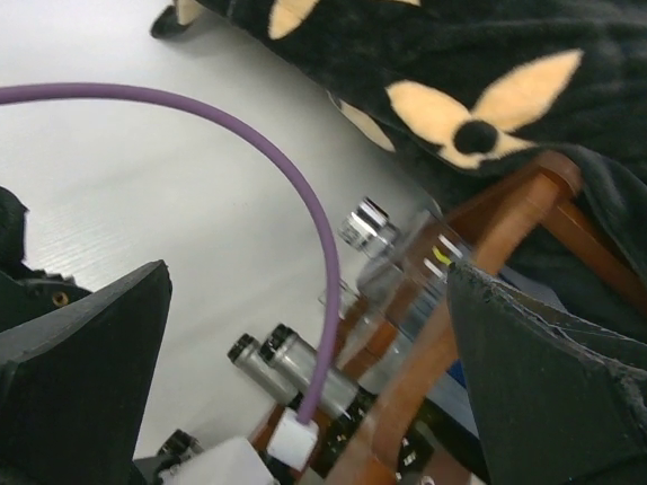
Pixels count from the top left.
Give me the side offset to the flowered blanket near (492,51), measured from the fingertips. right: 131 millimetres
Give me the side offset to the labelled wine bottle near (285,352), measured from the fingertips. left: 16 millimetres
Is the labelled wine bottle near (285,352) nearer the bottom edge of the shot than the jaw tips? yes
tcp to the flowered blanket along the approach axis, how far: 231 millimetres
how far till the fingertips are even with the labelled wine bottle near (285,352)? 53 millimetres
